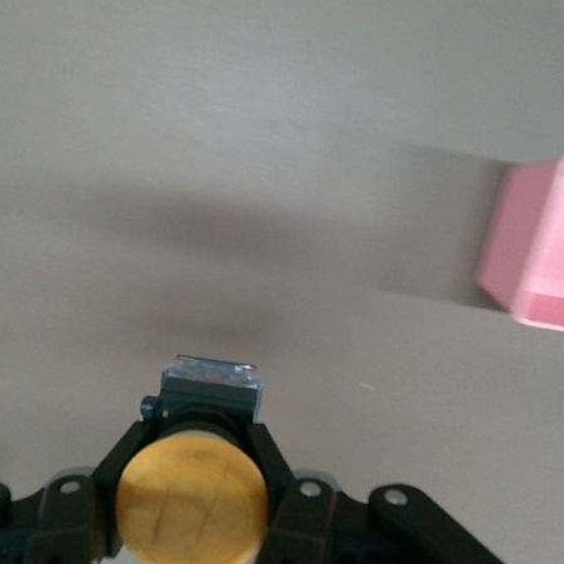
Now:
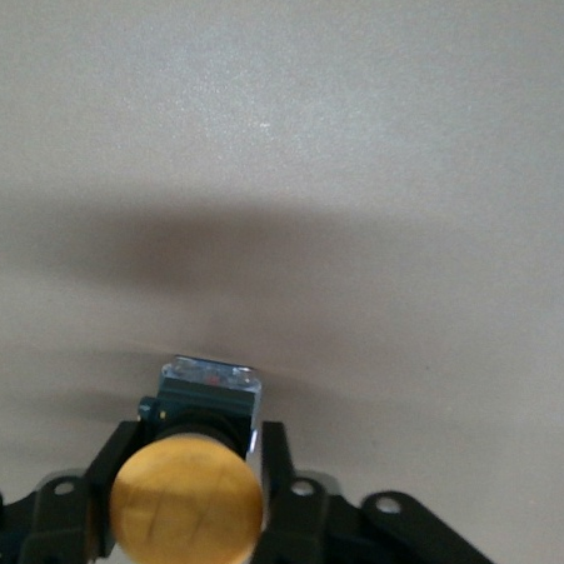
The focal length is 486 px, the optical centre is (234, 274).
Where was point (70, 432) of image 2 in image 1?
[56, 333]
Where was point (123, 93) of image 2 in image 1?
[84, 164]
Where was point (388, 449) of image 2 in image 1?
[220, 345]
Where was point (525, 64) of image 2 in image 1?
[279, 155]
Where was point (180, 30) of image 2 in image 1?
[111, 135]
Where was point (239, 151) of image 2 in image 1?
[141, 193]
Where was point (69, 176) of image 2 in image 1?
[57, 203]
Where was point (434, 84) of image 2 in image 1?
[235, 164]
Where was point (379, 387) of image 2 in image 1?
[214, 312]
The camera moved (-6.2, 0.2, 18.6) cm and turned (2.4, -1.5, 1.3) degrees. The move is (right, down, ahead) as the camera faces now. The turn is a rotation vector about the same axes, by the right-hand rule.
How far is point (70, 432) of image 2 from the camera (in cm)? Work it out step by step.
Match in image 1: (56, 333)
Lens distortion: small
Without the rotation = (56, 333) rotated by (-2.4, 1.5, -1.3) degrees = (71, 357)
Disparity in y = 357 - 432 = -75 px
Pixels from centre = 357 - 274 = 83 px
Depth = (focal length * move down - pixels from centre * move ahead) / disparity = (486 * 0.2 - 83 * 18.6) / (-75) = (97.2 - 1543.8) / (-75) = -1446.6 / (-75) = 19.3 cm
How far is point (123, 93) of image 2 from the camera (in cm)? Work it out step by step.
Match in image 1: (84, 164)
Lens distortion: small
Without the rotation = (84, 164) rotated by (-2.4, 1.5, -1.3) degrees = (97, 189)
Disparity in y = 189 - 93 = 96 px
Pixels from centre = 189 - 274 = -85 px
Depth = (focal length * move down - pixels from centre * move ahead) / disparity = (486 * 0.2 - (-85) * 18.6) / 96 = (97.2 - (-1581)) / 96 = 1678.2 / 96 = 17.5 cm
